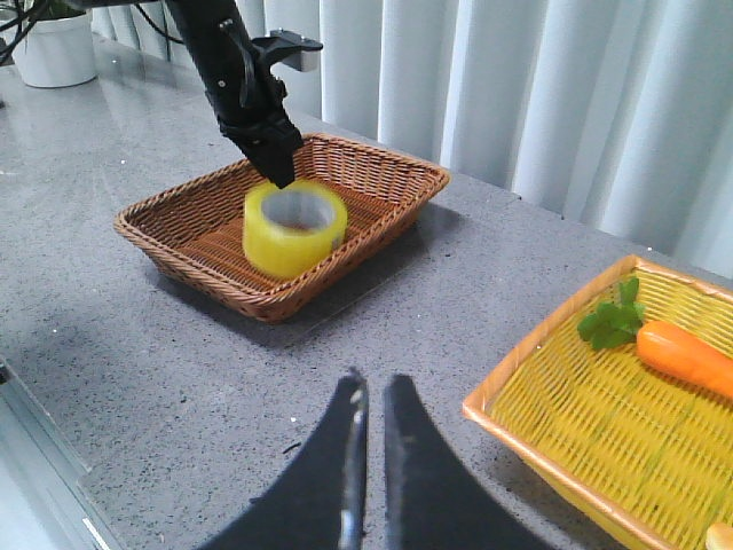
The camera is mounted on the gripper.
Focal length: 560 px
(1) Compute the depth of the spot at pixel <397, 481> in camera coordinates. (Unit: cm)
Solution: 7.5
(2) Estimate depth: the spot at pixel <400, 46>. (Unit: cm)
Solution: 85.7
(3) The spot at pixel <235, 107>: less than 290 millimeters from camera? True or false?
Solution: False.
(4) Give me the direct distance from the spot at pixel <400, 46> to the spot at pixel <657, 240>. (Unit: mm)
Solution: 460
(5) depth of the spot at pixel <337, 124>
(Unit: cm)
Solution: 101.7
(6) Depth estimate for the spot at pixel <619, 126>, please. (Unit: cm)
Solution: 70.9
